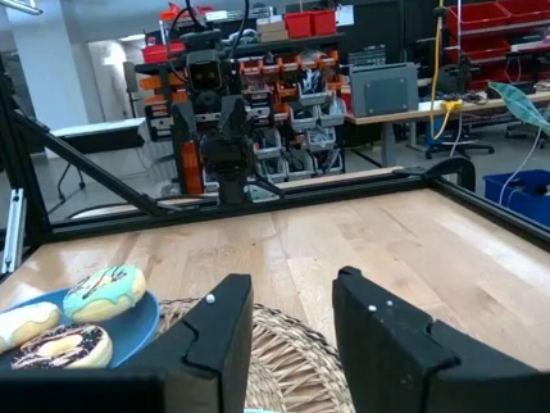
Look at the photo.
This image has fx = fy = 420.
0.9 m — is point [54, 275] closer than that to the camera?
A. No B. Yes
B
Now find how far point [73, 23] is from point [332, 66].
A. 3.3 m B. 5.0 m
A
Find the depth of point [119, 78].
A. 2.8 m B. 7.4 m C. 4.5 m
C
Looking at this photo, what's the depth of point [289, 150]?
A. 1.2 m B. 2.5 m
B
Straight-line distance, point [305, 148] to point [119, 78]?
A. 5.3 m B. 3.0 m
B
Need to know if point [305, 148] is further from the camera than point [73, 23].
A. No B. Yes
A
What distance is point [332, 66] from the camera at?
A. 4.9 m B. 2.2 m C. 3.3 m
B
